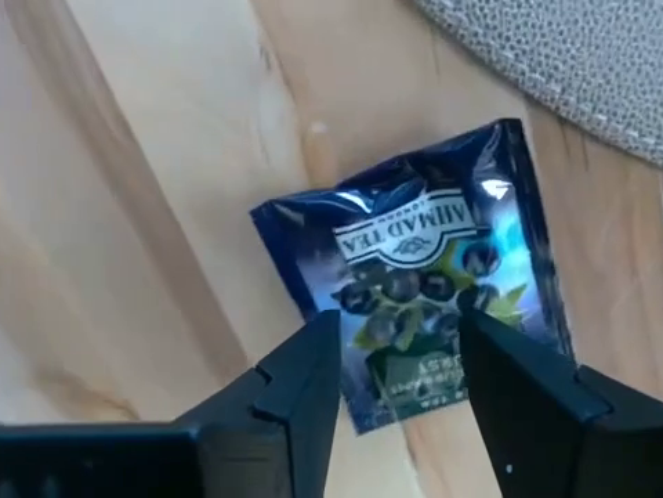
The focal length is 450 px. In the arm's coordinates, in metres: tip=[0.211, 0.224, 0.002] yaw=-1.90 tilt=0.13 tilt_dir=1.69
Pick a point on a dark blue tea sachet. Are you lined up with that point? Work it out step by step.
Dark blue tea sachet: pixel (413, 311)
Going straight down, the gripper lands at: (409, 322)
Error right in the image ≈ 0.001 m
Error up in the image ≈ 0.003 m
Image right, in the arm's axes = (cos(yaw), sin(yaw)) = (cos(-1.90), sin(-1.90)) = (-0.323, -0.946)
Image up, in the arm's axes = (-sin(yaw), cos(yaw)) = (0.946, -0.323)
Move = error right × image right + error up × image up = 0.001 × (-0.323, -0.946) + 0.003 × (0.946, -0.323) = (0.003, -0.002) m
New position = tip + move = (0.211, 0.224) + (0.003, -0.002) = (0.214, 0.222) m
Length of the move = √(0.003² + (-0.002)²) = 0.004 m
Lined up (within 0.02 m)? 0.004 < 0.02, so yes
